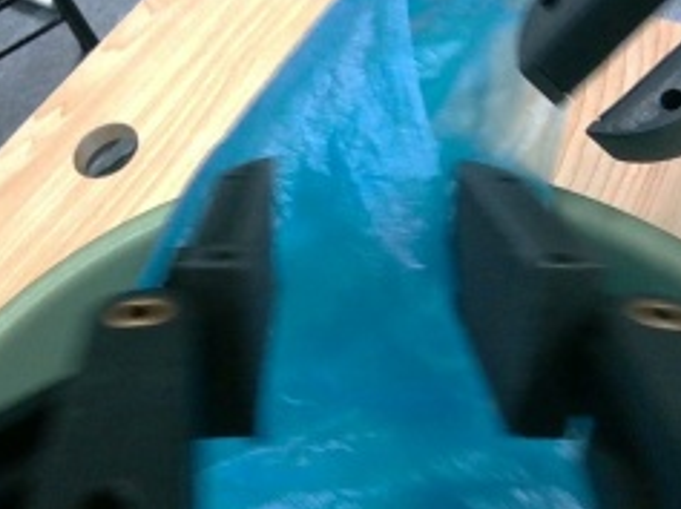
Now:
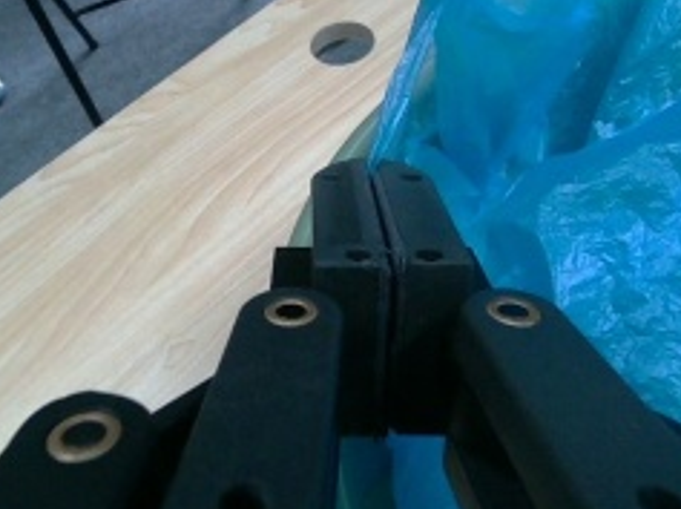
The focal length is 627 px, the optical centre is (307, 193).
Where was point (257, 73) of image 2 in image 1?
[19, 203]
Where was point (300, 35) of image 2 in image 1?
[61, 150]
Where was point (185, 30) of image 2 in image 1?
[23, 107]
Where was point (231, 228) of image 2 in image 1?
hidden
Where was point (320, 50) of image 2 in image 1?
[90, 158]
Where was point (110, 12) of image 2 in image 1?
out of view
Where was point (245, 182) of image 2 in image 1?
hidden
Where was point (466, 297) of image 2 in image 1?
on the gripper
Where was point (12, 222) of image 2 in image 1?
out of view
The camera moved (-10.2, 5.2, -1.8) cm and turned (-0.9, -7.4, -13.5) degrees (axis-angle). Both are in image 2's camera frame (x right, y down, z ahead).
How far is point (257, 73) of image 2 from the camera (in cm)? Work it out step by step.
Match in image 1: (19, 203)
Lens distortion: small
Corrected for the turn = (19, 203) rotated by (0.9, 7.4, 13.5) degrees = (118, 138)
Parallax in x = 118 - 257 = -139 px
Pixels from centre = 118 - 307 = -189 px
Depth = (focal length * move right - pixels from centre * move ahead) / parallax = (627 * (-10.2) - (-189) * (-1.8)) / (-139) = (-6395.4 - 340.2) / (-139) = -6735.6 / (-139) = 48.5 cm
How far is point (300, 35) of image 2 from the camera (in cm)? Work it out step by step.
Match in image 1: (61, 150)
Lens distortion: small
Corrected for the turn = (61, 150) rotated by (0.9, 7.4, 13.5) degrees = (166, 97)
Parallax in x = 166 - 300 = -134 px
Pixels from centre = 166 - 307 = -141 px
Depth = (focal length * move right - pixels from centre * move ahead) / parallax = (627 * (-10.2) - (-141) * (-1.8)) / (-134) = (-6395.4 - 253.8) / (-134) = -6649.2 / (-134) = 49.6 cm
